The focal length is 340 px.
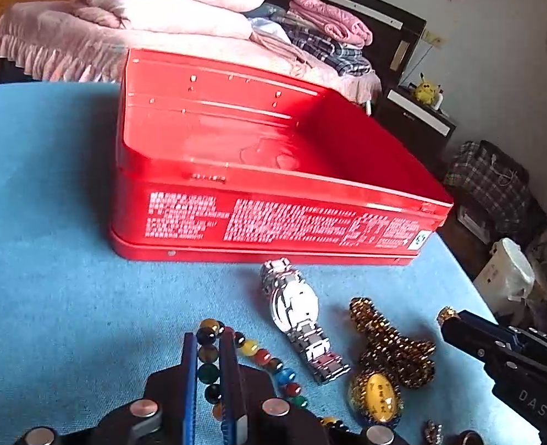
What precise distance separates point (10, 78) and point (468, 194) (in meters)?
2.893

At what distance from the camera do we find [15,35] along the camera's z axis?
3.834ft

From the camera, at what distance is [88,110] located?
293 mm

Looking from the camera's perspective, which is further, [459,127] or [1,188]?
[459,127]

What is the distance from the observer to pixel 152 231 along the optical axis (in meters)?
0.166

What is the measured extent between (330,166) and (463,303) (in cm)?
20.1

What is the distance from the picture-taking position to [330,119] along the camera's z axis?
39.6cm

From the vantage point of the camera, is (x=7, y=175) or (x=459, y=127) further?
(x=459, y=127)

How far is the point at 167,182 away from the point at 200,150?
0.154 metres

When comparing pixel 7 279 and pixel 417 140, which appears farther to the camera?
pixel 417 140

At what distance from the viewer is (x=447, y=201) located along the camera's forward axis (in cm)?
25.2

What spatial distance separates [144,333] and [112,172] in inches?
5.38

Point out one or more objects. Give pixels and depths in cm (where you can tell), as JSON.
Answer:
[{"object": "multicoloured bead bracelet", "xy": [265, 356]}, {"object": "yellow pendant", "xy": [375, 398], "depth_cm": 15.6}, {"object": "open red tin", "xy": [262, 210], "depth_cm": 18.1}, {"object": "silver watch", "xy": [292, 307], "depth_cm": 17.6}, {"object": "small chain charm", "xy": [431, 438]}]

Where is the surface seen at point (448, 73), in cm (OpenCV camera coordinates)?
(128.8, -105.7, 200.7)

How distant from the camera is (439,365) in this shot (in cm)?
20.2

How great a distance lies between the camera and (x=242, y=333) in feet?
0.548

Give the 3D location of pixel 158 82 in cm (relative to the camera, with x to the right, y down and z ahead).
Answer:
(-11.4, -15.1, 32.0)

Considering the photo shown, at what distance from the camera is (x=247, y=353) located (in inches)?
6.15
